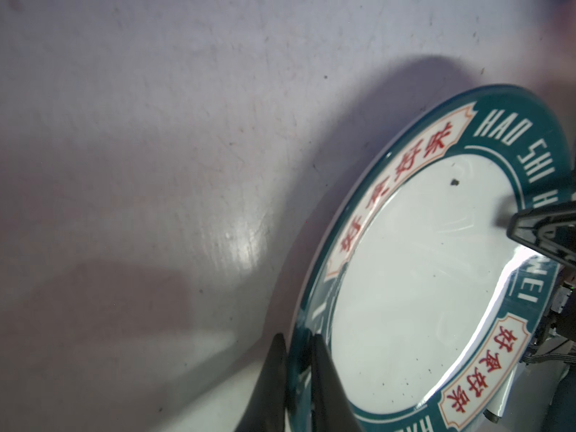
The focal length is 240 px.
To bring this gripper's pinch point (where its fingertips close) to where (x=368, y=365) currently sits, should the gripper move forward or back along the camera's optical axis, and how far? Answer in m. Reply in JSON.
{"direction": "forward", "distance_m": 0.028}

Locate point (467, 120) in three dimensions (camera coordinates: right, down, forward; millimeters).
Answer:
(73, -36, 95)

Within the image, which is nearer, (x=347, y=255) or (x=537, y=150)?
(x=347, y=255)

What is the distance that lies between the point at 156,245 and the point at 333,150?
0.067 m

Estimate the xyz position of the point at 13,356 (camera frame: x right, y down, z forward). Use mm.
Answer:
(-68, 33, 63)

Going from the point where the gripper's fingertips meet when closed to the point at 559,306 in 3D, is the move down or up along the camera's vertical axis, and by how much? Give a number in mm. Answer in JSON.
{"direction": "down", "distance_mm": 57}

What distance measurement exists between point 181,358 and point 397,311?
3.99 inches

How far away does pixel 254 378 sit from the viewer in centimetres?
10.4

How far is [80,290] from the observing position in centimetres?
6.6

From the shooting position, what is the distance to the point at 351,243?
9.3 centimetres

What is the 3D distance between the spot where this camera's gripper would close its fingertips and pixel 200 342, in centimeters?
3.5

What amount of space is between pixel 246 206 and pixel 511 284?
0.688 ft

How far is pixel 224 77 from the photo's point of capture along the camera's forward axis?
68 millimetres

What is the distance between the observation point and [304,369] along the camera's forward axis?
87mm

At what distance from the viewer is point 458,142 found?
0.104 meters

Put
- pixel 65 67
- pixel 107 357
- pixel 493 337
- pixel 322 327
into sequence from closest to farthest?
1. pixel 65 67
2. pixel 107 357
3. pixel 322 327
4. pixel 493 337

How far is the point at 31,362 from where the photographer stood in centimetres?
6.5

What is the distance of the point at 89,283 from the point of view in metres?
0.067

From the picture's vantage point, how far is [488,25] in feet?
0.390

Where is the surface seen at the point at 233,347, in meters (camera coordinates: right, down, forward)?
(-0.021, 0.047, 0.095)

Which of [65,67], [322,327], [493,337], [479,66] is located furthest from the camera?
[493,337]

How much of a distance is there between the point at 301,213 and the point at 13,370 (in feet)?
0.287

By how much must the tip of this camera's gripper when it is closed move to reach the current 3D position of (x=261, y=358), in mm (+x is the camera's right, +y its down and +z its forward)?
(-14, 6, 8)

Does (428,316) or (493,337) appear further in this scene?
(493,337)

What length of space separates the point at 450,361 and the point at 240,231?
0.180 meters

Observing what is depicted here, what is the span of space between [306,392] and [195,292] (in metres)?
0.052

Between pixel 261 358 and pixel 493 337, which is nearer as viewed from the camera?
pixel 261 358
